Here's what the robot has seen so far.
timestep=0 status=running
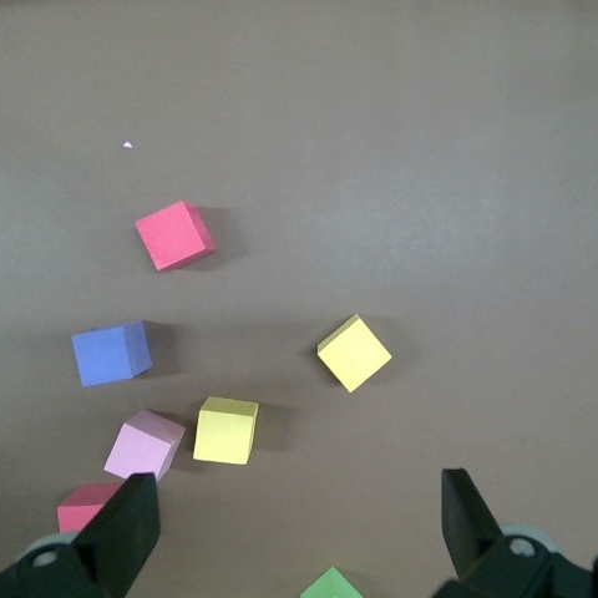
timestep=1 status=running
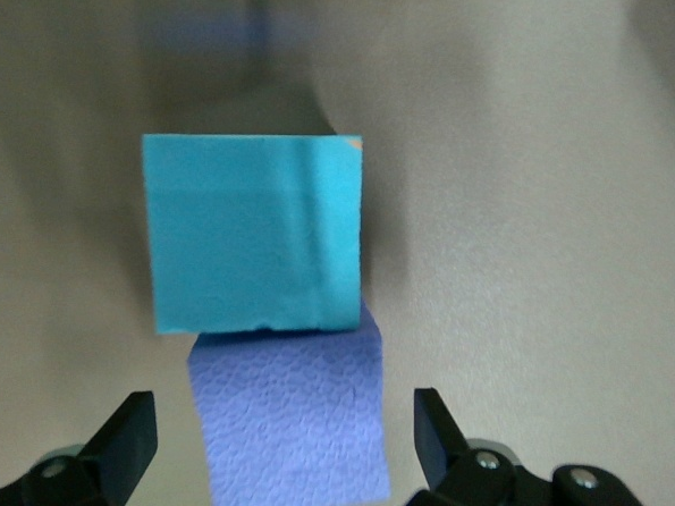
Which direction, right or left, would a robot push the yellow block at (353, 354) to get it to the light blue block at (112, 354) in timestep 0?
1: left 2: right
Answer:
1
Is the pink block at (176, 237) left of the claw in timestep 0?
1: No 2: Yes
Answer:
2
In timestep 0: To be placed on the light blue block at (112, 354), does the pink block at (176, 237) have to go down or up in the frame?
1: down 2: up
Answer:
1
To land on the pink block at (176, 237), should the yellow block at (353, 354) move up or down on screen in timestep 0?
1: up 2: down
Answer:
1
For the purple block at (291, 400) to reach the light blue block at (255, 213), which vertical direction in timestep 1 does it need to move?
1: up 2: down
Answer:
1
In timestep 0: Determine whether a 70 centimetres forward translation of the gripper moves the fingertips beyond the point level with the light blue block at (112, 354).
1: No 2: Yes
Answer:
2
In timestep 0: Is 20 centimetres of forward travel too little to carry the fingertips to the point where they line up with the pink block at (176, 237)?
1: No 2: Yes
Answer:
2
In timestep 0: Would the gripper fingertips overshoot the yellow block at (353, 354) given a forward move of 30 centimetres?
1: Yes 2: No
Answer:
2
